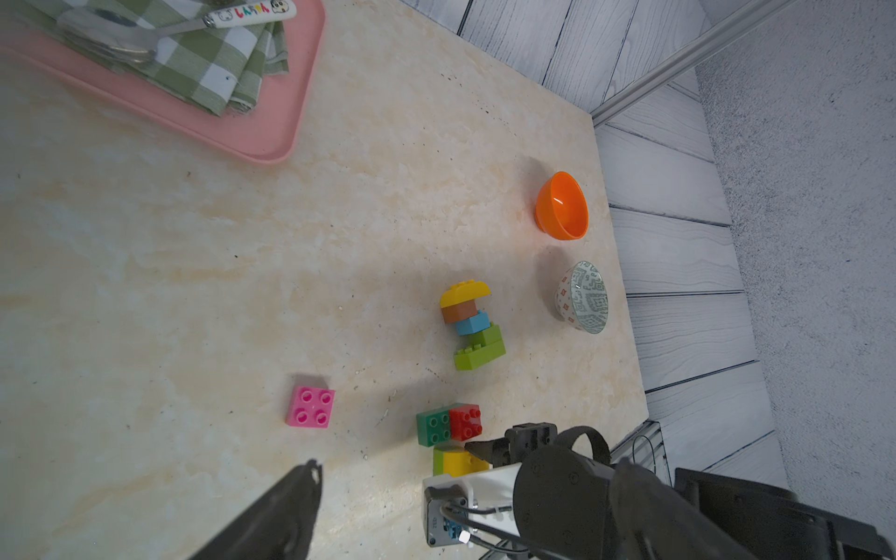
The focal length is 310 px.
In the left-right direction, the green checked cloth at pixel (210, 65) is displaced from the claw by 21.1 cm to the left.
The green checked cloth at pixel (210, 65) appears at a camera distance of 26.5 cm.
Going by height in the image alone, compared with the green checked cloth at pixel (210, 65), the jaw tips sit lower.
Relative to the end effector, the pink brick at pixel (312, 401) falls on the left.
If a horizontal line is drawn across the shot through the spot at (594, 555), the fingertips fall above it.
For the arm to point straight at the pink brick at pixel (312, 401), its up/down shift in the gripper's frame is 11.3 cm down.
